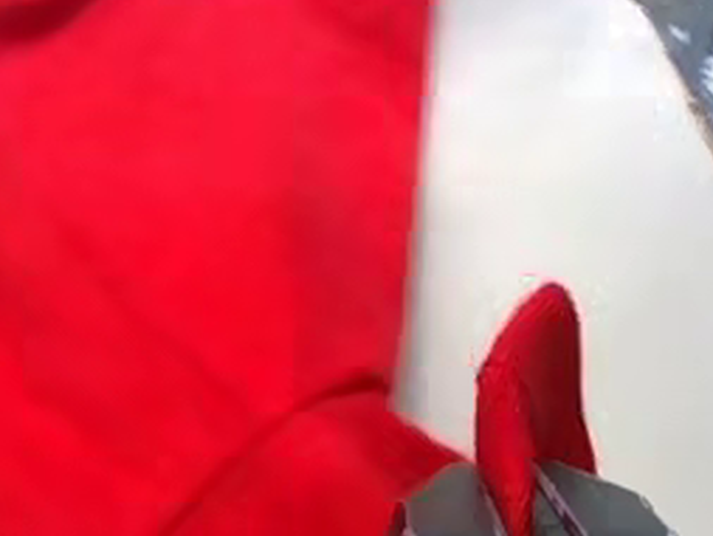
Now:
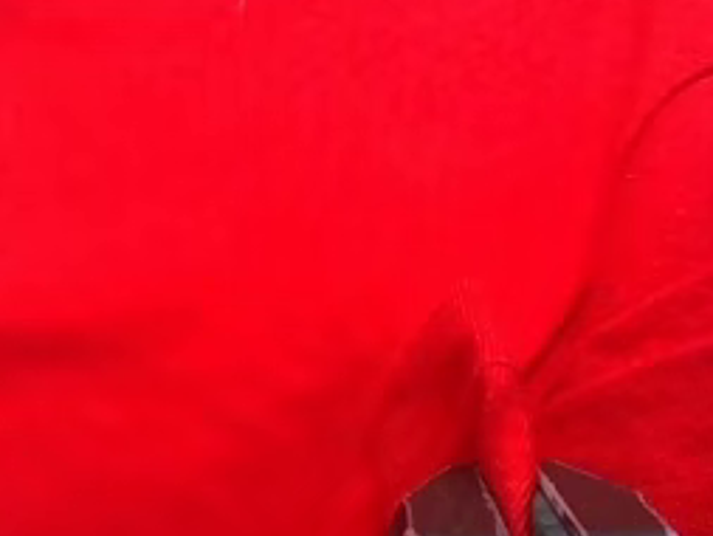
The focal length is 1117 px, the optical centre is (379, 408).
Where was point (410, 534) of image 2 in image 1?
on the gripper
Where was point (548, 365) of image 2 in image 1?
out of view
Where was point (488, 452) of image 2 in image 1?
on the gripper
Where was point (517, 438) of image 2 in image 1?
on the gripper
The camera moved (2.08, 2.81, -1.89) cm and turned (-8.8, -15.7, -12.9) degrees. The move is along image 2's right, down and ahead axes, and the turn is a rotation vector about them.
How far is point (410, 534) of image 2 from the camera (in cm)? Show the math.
In image 1: it moves with the camera, so can't triangulate
Depth by eye ≈ 7.7 cm
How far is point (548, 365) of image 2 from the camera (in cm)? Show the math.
In image 1: out of view, so can't triangulate
Depth by eye ≈ 12.6 cm
